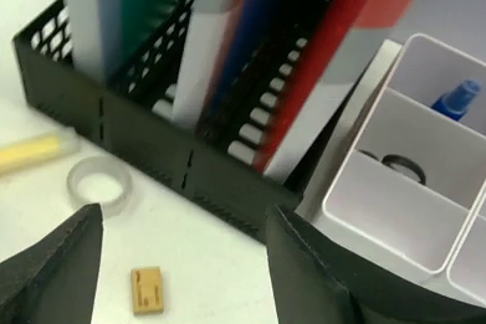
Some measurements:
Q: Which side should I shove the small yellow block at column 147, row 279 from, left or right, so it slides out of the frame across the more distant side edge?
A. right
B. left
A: B.
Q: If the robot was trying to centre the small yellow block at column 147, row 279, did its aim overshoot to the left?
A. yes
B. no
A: B.
